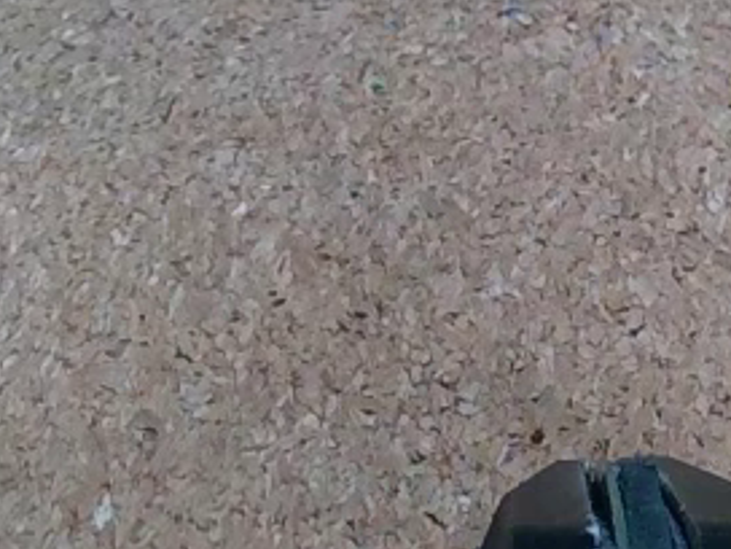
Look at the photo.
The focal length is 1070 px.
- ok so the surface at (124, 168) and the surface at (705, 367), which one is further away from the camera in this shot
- Checking the surface at (124, 168) against the surface at (705, 367), the farther from the camera turns out to be the surface at (124, 168).
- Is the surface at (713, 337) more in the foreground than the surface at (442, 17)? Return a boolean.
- true
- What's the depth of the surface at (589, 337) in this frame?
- The camera is separated from the surface at (589, 337) by 11.3 centimetres.
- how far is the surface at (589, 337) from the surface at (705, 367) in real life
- The surface at (705, 367) and the surface at (589, 337) are 1.3 centimetres apart.
